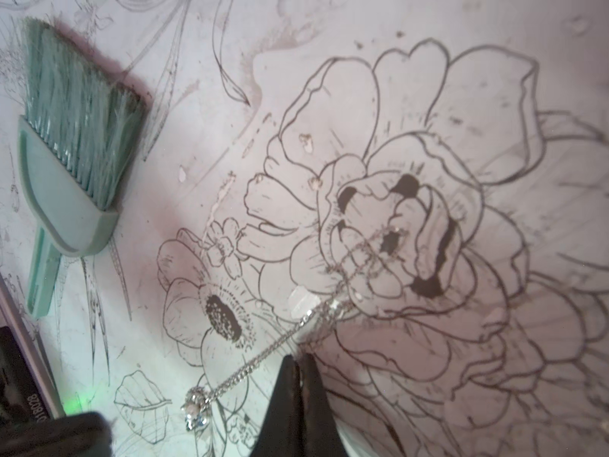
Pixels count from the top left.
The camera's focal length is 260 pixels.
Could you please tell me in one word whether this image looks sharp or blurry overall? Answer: Blurry
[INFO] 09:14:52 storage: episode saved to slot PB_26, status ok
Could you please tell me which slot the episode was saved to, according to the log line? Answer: The episode was saved to slot PB_26.
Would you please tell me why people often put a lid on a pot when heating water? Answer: A lid keeps the heat in, so the water boils sooner.
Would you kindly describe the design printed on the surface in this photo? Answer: The pale surface is printed with large flowers and leaves drawn in dark outlines.
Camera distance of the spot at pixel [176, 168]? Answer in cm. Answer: 12.3
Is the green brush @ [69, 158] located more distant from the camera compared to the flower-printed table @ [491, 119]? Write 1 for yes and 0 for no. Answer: 1
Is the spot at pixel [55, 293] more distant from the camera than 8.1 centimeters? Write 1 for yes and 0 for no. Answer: 1
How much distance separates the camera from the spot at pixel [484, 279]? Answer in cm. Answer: 7.3
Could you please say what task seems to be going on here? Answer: The gripper seems to be reaching towards a thin, chain-like item lying on the surface, perhaps to pick it up.
